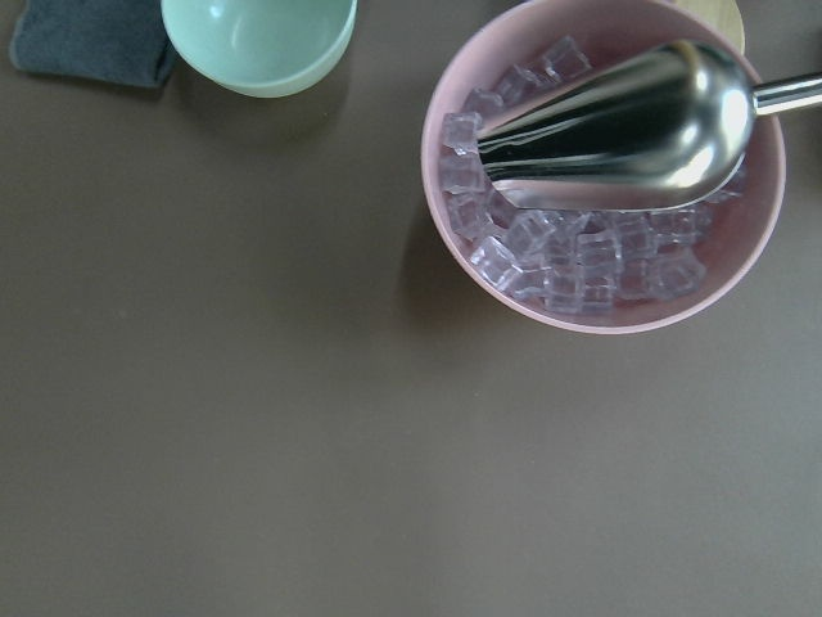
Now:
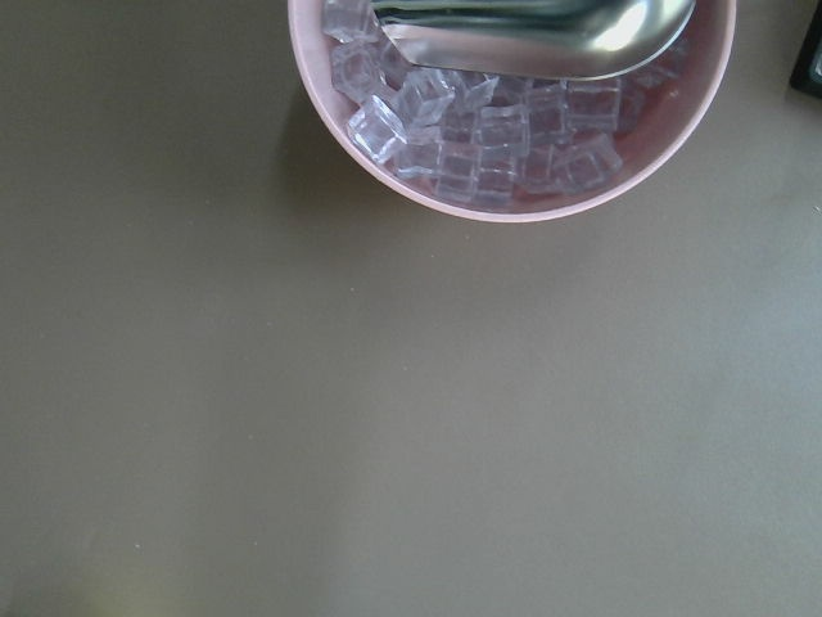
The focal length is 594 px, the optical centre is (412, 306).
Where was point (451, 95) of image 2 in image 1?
[553, 230]
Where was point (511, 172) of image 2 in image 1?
[610, 286]
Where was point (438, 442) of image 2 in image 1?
[566, 525]
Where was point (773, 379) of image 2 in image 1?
out of view
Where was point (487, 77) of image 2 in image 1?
[582, 214]
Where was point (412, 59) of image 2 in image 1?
[517, 204]
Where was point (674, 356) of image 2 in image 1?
[772, 427]
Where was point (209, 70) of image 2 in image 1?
[338, 222]
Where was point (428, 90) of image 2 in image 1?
[533, 227]
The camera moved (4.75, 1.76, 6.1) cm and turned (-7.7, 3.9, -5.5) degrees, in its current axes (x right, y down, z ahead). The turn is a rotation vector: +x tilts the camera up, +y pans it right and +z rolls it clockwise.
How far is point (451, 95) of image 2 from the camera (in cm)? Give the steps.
Same point in image 1: (553, 230)
Lens distortion: small
With the camera's turn undone = (553, 230) rotated by (7.7, -3.9, 5.5) degrees = (524, 161)
Disparity in x = 524 - 451 = 73 px
Pixels from centre = 524 - 412 = 112 px
Depth = (focal length * move right - pixels from centre * move ahead) / disparity = (594 * 4.75 - 112 * 6.1) / 73 = (2821.5 - 683.2) / 73 = 2138.3 / 73 = 29.3 cm
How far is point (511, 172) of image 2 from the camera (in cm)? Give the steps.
Same point in image 1: (610, 286)
Lens distortion: small
With the camera's turn undone = (610, 286) rotated by (7.7, -3.9, 5.5) degrees = (573, 224)
Disparity in x = 573 - 511 = 62 px
Pixels from centre = 573 - 412 = 161 px
Depth = (focal length * move right - pixels from centre * move ahead) / disparity = (594 * 4.75 - 161 * 6.1) / 62 = (2821.5 - 982.1) / 62 = 1839.4 / 62 = 29.7 cm
